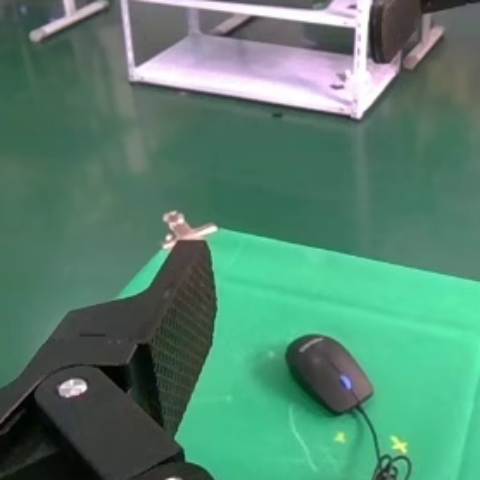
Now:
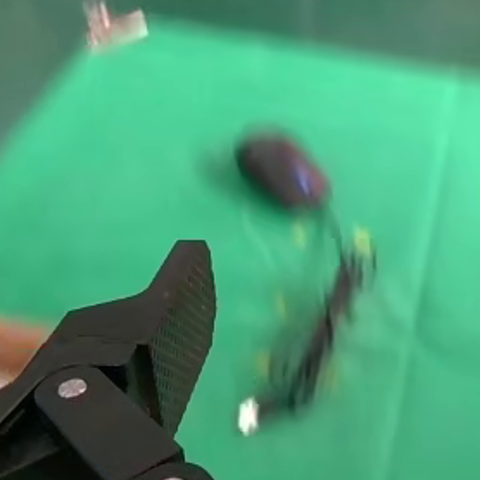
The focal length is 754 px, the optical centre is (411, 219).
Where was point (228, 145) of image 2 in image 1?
[281, 346]
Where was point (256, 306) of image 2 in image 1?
out of view
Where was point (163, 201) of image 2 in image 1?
[215, 394]
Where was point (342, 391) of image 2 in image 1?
out of view
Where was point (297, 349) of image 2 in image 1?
out of view
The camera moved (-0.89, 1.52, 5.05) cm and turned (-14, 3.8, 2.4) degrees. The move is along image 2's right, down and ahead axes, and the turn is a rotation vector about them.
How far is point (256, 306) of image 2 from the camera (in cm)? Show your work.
Same point in image 1: out of view, so can't triangulate
Depth ≈ 60.5 cm
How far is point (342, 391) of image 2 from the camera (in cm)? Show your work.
Same point in image 1: out of view, so can't triangulate
Depth ≈ 56.2 cm
